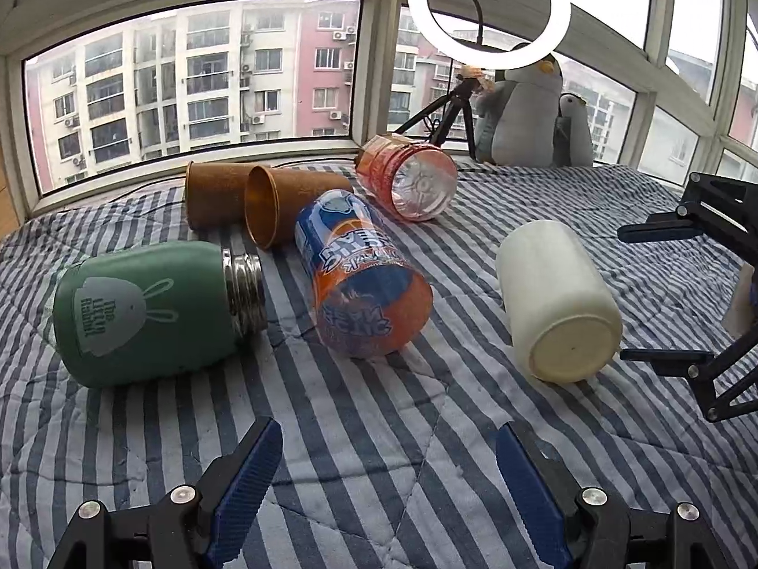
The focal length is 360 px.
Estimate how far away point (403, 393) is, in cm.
19.7
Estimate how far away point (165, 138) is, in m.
0.48
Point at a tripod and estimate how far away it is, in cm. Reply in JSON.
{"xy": [456, 108], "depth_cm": 52.3}
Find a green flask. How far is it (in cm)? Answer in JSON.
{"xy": [147, 313], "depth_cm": 14.7}
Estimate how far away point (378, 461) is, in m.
0.16
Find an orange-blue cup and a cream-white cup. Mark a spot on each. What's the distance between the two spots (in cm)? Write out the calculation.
Orange-blue cup: at (359, 278), depth ≈ 17.9 cm
Cream-white cup: at (556, 296), depth ≈ 18.3 cm
Gap across the image ≈ 10.8 cm
Depth gap = 18.3 - 17.9 = 0.4 cm
Total distance = √(gap across the image² + depth gap²) = √(10.8² + 0.4²) = 10.8 cm
